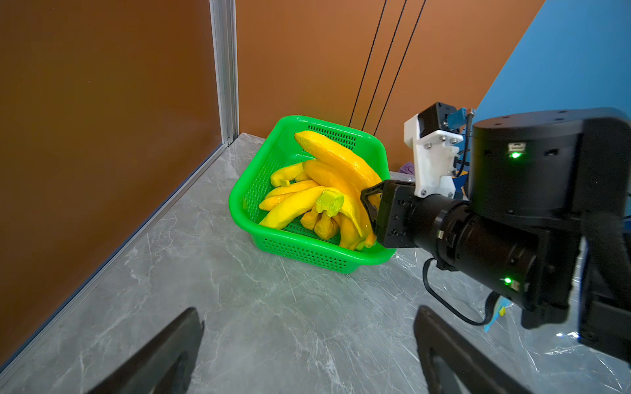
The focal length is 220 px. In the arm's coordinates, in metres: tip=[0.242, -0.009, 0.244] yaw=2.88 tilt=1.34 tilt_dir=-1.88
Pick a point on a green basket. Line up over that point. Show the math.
Green basket: pixel (294, 242)
Spot straight below the gripper: below the image
Gap right in the image ≈ 0.008 m
Gap up in the image ≈ 0.143 m
Image right, in the arm's axes = (cos(yaw), sin(yaw)) = (cos(2.88), sin(2.88)) = (-0.966, 0.259)
Image up, in the arm's axes = (-sin(yaw), cos(yaw)) = (-0.259, -0.966)
Move = gap right · image right + gap up · image up = 0.008 · (-0.966, 0.259) + 0.143 · (-0.259, -0.966) = (-0.045, -0.136) m
New position = tip + move = (0.242, -0.009) + (-0.045, -0.136) = (0.197, -0.145) m
Length of the move = √((-0.045)² + (-0.136)²) = 0.143 m
Lined up already (within 0.02 m)? 0.143 ≥ 0.02, so no
